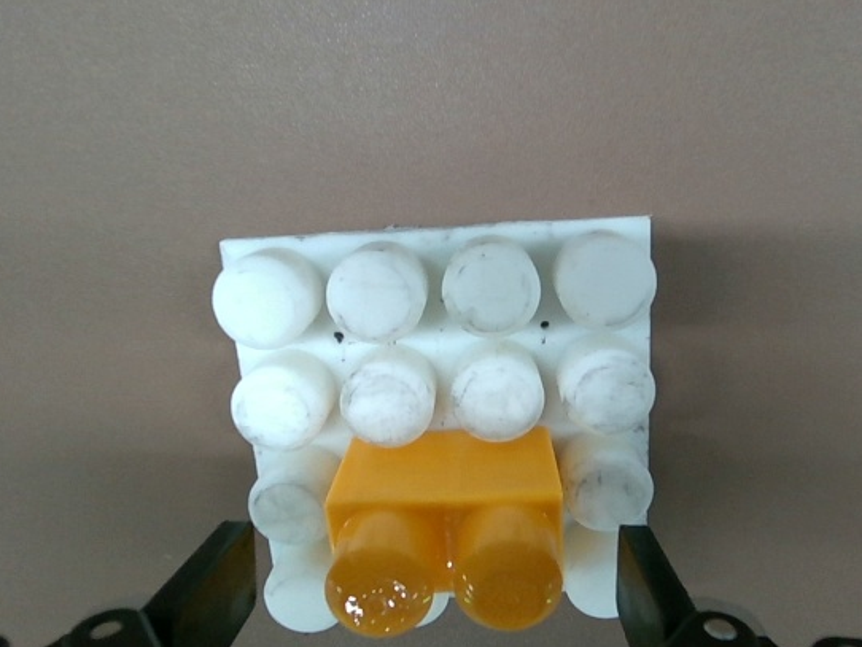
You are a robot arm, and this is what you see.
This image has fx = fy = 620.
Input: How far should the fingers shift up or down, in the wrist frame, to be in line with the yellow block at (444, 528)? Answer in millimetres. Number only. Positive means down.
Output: -4
